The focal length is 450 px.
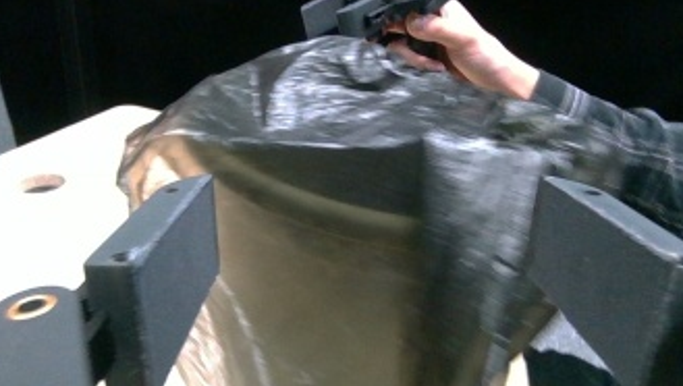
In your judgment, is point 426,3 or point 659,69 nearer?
point 426,3

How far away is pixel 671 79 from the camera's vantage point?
3.964 feet

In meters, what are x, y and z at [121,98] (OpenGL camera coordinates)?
(-0.855, 0.367, -1.714)

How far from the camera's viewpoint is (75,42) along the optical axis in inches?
59.70

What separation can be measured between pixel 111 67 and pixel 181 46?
0.333 m

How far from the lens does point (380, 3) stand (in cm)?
33.8

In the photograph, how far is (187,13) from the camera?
58.30 inches

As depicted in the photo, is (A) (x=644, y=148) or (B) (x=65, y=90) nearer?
(A) (x=644, y=148)

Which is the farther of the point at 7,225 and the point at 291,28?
the point at 291,28

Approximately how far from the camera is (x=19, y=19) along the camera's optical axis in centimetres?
137.8

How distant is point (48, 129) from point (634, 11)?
6.199 ft

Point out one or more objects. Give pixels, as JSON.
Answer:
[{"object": "bag", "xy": [351, 131]}]

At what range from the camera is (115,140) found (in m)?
0.603

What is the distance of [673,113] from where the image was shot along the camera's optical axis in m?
1.249

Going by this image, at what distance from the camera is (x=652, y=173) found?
0.441 m

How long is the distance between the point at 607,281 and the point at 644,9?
1373mm

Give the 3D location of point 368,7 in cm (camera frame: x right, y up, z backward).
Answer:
(2.0, 13.7, -32.7)
